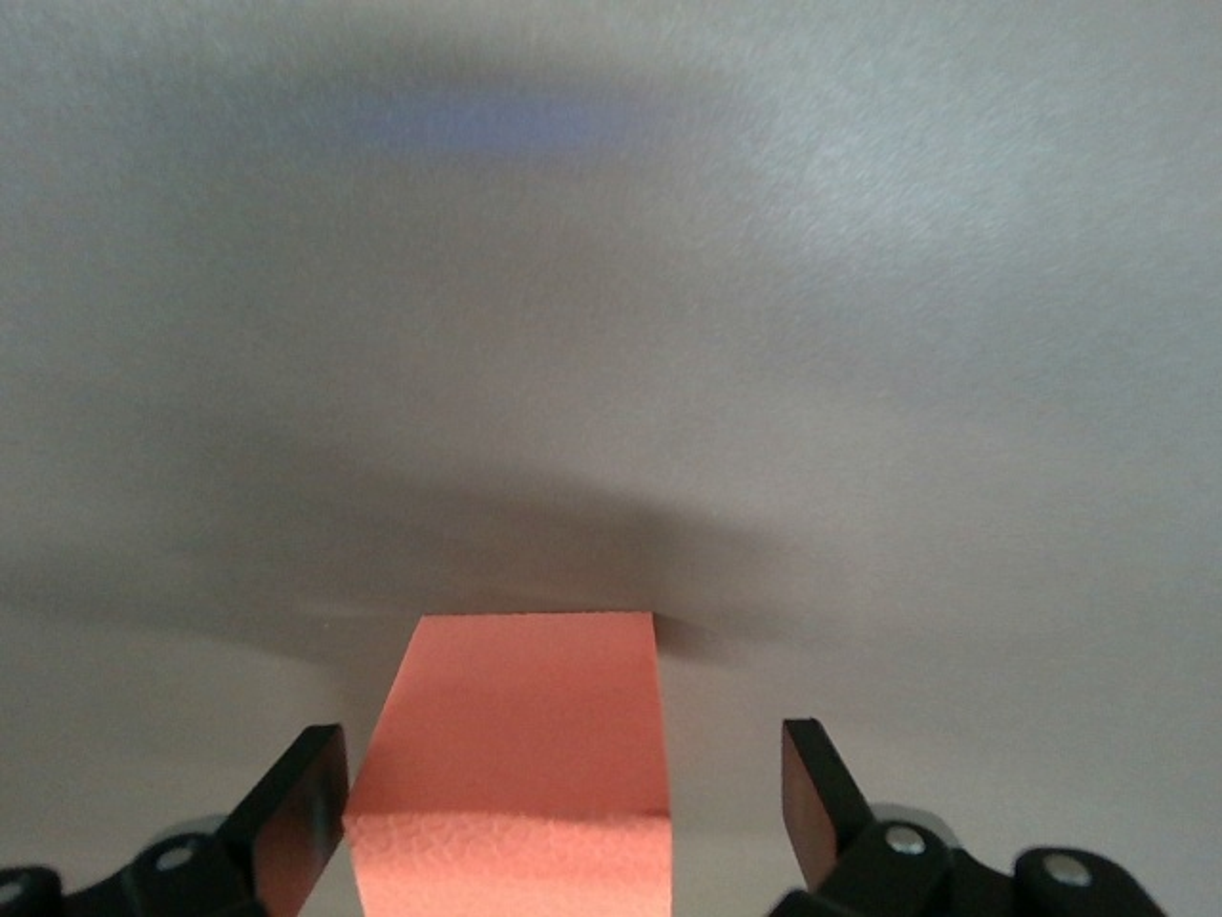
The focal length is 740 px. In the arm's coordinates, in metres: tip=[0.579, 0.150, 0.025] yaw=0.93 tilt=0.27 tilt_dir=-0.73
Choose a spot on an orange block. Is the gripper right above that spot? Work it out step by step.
Orange block: pixel (510, 797)
Going straight down, the gripper lands at: (567, 730)
Gap right in the image ≈ -0.009 m
Gap up in the image ≈ 0.010 m, after correcting for the viewing angle (in raw pixels, the point is below the landing spot)
Image right, in the arm's axes = (cos(yaw), sin(yaw)) = (cos(0.93), sin(0.93)) = (0.598, 0.802)
Image up, in the arm's axes = (-sin(yaw), cos(yaw)) = (-0.802, 0.598)
Move = gap right × image right + gap up × image up = -0.009 × (0.598, 0.802) + 0.010 × (-0.802, 0.598) = (-0.013, -0.001) m
Target = tip + move = (0.579, 0.150) + (-0.013, -0.001) = (0.566, 0.149) m
Distance to move = √((-0.013)² + (-0.001)²) = 0.013 m
Lined up (within 0.02 m)? 0.013 < 0.02, so yes
